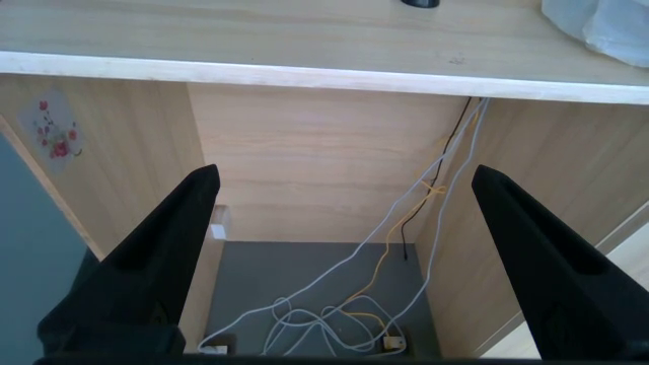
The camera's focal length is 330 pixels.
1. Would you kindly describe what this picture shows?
A gripper's two black fingers are open in front of the space under a light wooden desk, where white, yellow and black cables hang down and some lie tangled on the grey floor.
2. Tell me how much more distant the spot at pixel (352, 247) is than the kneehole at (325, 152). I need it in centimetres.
Something like 29.4 cm.
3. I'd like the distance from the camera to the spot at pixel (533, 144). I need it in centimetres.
Somewhere near 64.4 cm.
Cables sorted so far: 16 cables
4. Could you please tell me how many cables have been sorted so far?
So far, 16 cables have been sorted.
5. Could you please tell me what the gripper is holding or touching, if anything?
Nothing, it's empty.
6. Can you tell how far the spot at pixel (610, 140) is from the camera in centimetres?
Around 49.3 cm.
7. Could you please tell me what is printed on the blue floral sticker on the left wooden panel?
The flowers are red or pink, not blue.
